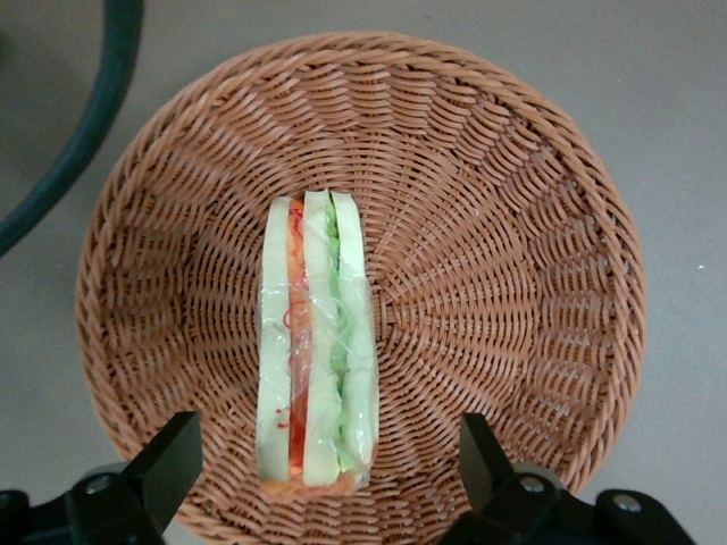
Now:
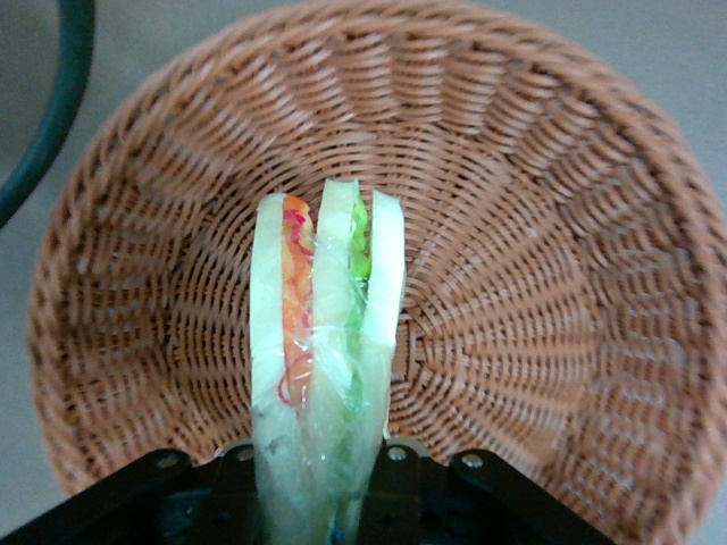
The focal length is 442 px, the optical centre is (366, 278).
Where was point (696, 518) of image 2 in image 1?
[614, 430]
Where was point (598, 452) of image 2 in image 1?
[543, 390]
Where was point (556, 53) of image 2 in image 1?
[471, 70]
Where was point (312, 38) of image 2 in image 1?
[283, 70]
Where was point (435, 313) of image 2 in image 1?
[400, 283]
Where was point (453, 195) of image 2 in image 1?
[409, 186]
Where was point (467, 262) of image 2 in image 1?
[423, 240]
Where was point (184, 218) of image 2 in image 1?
[192, 219]
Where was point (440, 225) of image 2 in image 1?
[399, 210]
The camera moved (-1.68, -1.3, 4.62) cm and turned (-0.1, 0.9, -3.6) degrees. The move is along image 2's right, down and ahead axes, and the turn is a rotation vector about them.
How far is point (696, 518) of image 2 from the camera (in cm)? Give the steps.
Match in image 1: (614, 430)
Lens distortion: small
Corrected for the turn = (614, 430) rotated by (0.1, -0.9, 3.6) degrees = (595, 443)
Parallax in x = 595 − 696 = -101 px
Pixels from centre = 595 − 366 = 229 px
Depth = (focal length × move right − pixels from centre × move ahead) ÷ parallax = (442 × (-1.68) − 229 × 4.62) ÷ (-101) = (-742.56 − 1057.98) ÷ (-101) = -1800.54 ÷ (-101) = 17.8 cm
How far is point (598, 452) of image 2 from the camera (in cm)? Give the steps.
Match in image 1: (543, 390)
Lens distortion: small
Corrected for the turn = (543, 390) rotated by (0.1, -0.9, 3.6) degrees = (528, 399)
Parallax in x = 528 − 598 = -70 px
Pixels from centre = 528 − 366 = 162 px
Depth = (focal length × move right − pixels from centre × move ahead) ÷ parallax = (442 × (-1.68) − 162 × 4.62) ÷ (-70) = (-742.56 − 748.44) ÷ (-70) = -1491 ÷ (-70) = 21.3 cm
